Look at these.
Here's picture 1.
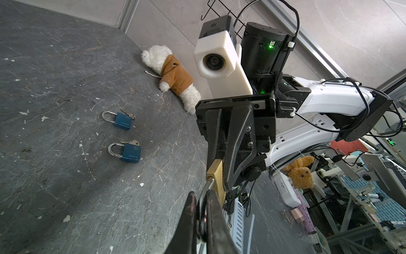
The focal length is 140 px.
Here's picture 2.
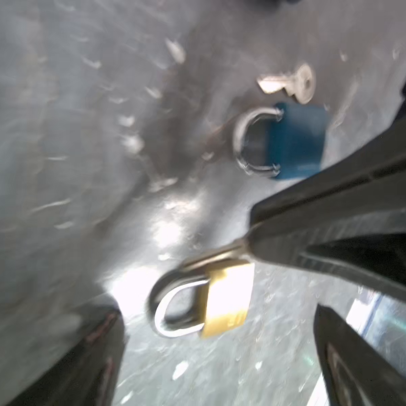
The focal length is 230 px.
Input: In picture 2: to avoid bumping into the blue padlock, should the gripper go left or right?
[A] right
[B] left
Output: [B]
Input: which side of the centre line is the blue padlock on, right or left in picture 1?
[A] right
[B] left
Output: [B]
